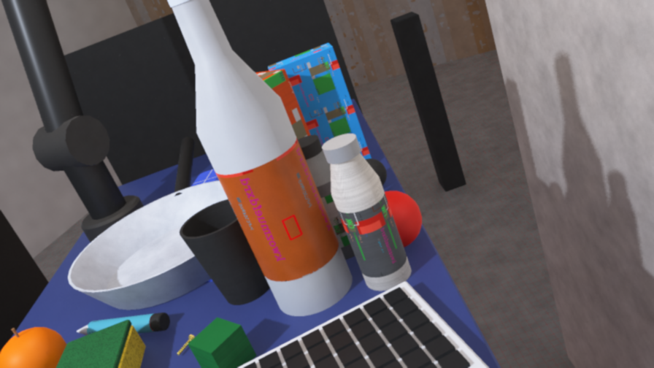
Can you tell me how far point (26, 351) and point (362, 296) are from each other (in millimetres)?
320

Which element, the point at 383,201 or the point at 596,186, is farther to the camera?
the point at 596,186

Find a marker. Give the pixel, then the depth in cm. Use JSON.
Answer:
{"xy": [138, 322], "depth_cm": 57.6}

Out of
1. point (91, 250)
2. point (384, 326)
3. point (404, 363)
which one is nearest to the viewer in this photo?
point (404, 363)

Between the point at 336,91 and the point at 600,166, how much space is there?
0.41 meters

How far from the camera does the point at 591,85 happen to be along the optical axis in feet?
2.48

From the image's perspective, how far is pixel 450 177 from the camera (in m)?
2.33

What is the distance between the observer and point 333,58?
2.307 feet

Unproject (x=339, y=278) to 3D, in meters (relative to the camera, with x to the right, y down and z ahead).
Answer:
(0.011, 0.086, 0.515)

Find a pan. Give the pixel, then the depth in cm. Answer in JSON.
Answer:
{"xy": [148, 247], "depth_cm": 76.8}

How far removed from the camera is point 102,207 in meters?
0.85

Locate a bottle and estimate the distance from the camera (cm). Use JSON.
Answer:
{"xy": [366, 215], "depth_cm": 47.5}

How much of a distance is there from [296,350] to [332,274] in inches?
3.30

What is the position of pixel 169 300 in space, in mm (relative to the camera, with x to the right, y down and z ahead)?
(-174, 128, 624)

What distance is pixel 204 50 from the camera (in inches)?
17.24

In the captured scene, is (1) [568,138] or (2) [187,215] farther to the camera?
(1) [568,138]

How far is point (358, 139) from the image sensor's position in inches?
29.37

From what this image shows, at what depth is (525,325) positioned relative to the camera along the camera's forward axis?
153.8cm

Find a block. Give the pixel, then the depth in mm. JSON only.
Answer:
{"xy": [222, 345], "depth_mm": 461}

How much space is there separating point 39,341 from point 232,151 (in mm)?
283

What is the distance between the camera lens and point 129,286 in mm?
588
